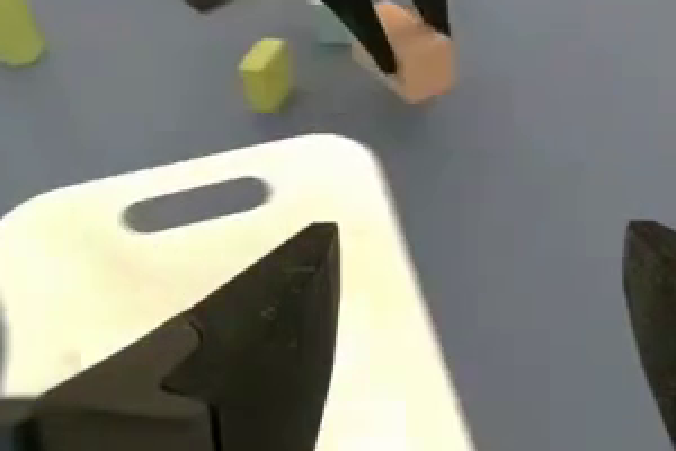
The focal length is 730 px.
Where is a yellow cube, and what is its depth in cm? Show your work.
Position in the image: (267, 73)
Edges: (261, 40), (272, 112)
Apparent size = sqrt((272 - 261)**2 + (112 - 40)**2) = 73 px
Physical size ~ 4.0 cm
Distance = focal length * physical size / apparent size = 730 * 4.0 / 73 = 40.0 cm
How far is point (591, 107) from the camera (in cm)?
40.0
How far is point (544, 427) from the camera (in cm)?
26.7
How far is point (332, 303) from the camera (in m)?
0.096
